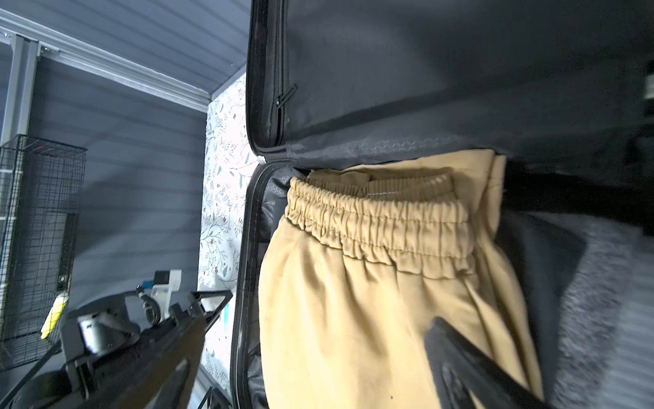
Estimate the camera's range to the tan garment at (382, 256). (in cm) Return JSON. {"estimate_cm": 15.5}
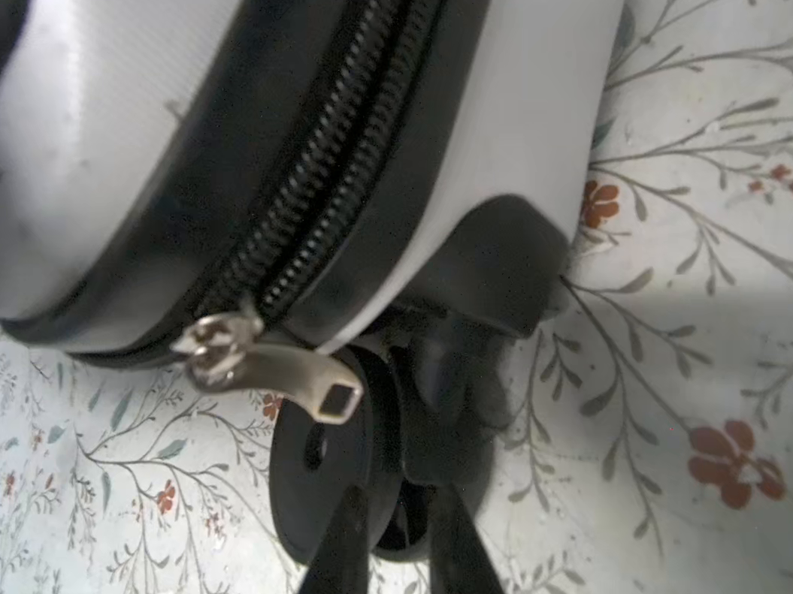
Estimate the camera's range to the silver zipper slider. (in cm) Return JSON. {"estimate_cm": 7.8}
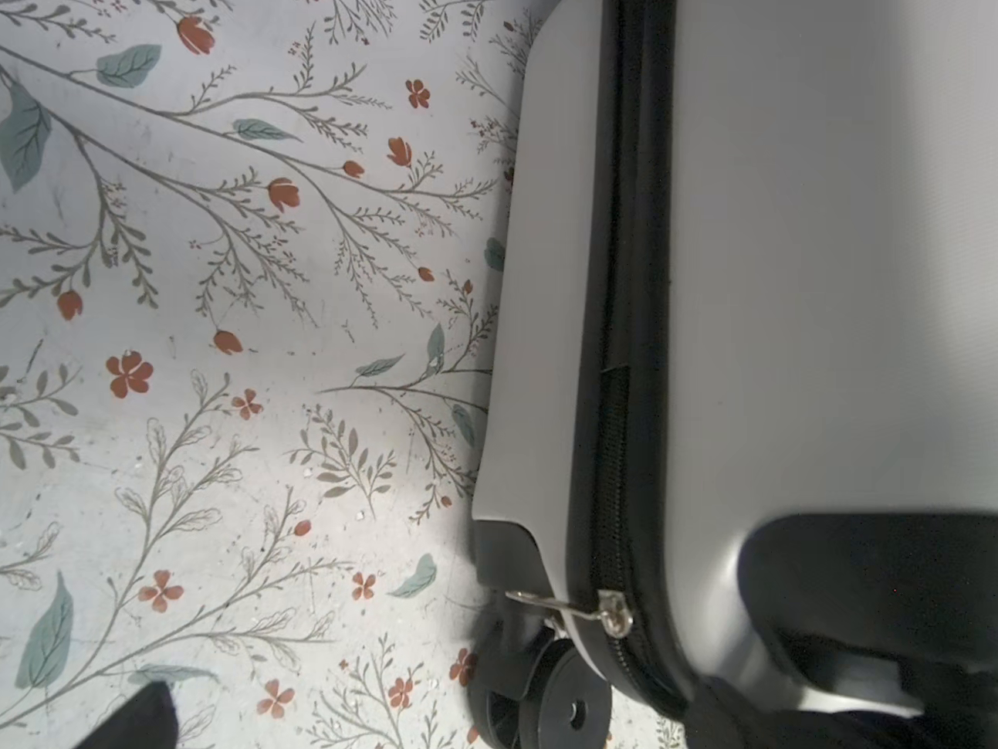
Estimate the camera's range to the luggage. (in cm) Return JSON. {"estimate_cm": 13.0}
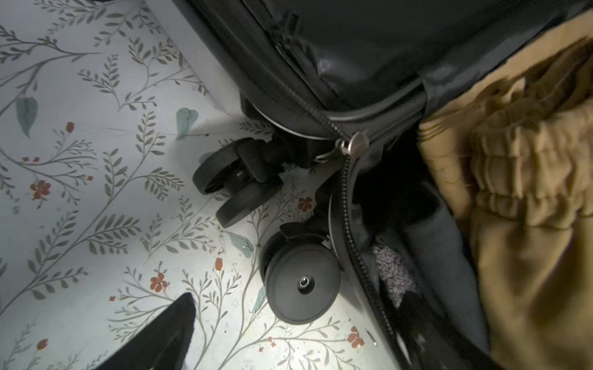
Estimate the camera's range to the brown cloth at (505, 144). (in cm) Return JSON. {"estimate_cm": 9.4}
